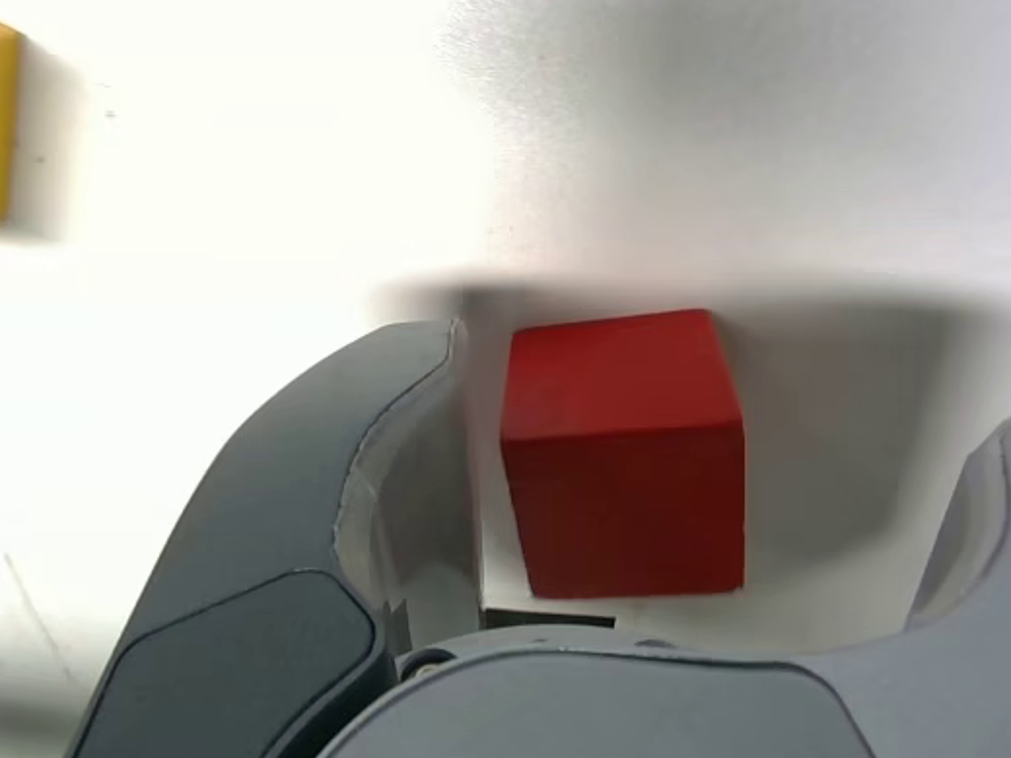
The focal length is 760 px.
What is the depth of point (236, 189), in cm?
15.1
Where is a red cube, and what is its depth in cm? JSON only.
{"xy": [621, 416], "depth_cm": 12.9}
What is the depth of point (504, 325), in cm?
16.1
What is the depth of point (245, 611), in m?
0.072
